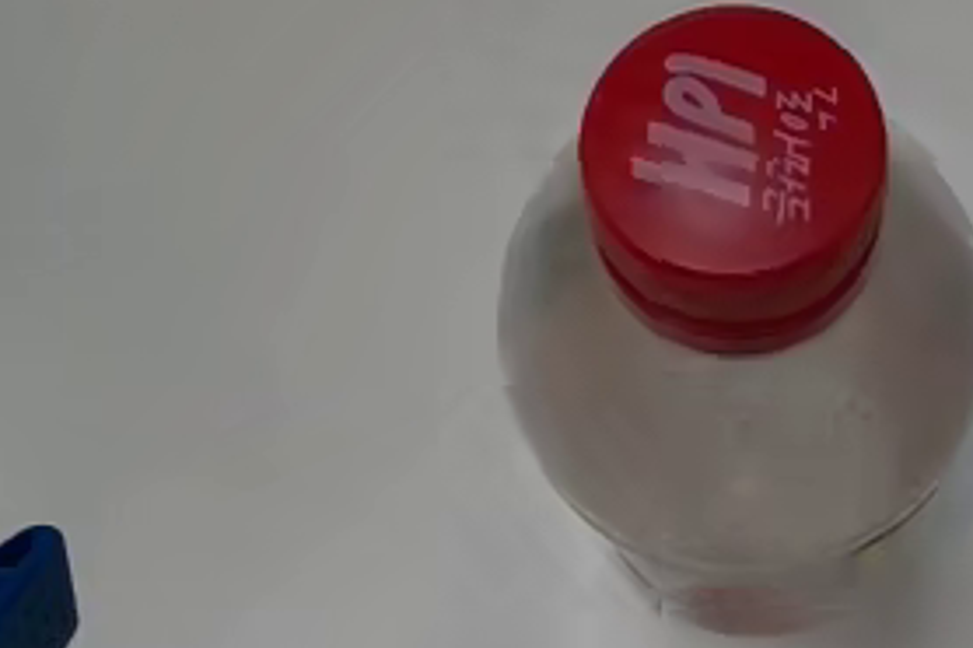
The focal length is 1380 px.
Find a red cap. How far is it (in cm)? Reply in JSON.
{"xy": [726, 180], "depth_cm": 13.3}
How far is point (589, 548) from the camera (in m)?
0.324
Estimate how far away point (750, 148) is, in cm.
13.4
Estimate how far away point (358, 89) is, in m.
0.376
